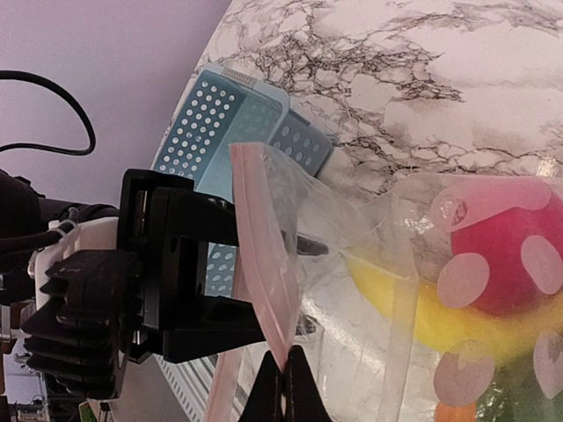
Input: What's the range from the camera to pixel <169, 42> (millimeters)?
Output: About 599 mm
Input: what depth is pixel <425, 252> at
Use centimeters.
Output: About 23.1 cm
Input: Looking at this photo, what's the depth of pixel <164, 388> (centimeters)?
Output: About 44.1 cm
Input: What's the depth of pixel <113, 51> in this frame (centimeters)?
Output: About 53.6 cm
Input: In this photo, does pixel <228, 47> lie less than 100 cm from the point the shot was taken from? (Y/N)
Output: Y
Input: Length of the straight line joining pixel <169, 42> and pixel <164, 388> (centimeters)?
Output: About 71.5 cm
